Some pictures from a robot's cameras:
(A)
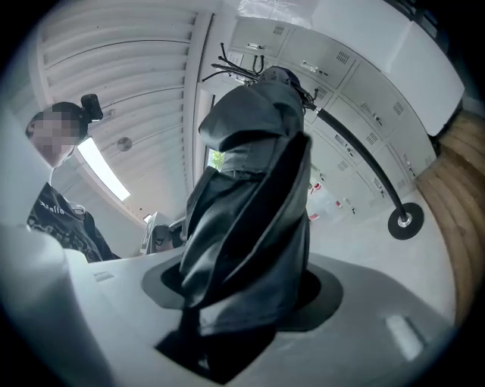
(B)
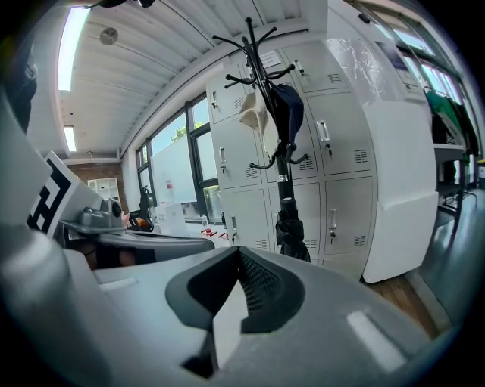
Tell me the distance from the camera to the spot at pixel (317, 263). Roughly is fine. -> 52 cm
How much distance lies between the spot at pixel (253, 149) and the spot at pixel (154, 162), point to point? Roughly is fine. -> 289 cm
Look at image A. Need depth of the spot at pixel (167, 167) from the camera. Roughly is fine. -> 238 cm
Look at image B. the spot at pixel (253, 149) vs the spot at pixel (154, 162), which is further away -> the spot at pixel (154, 162)
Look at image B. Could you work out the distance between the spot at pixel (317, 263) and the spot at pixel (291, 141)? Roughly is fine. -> 68 cm
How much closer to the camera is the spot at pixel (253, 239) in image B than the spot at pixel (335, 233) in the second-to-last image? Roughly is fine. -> 30 cm
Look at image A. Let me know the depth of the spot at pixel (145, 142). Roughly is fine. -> 153 cm
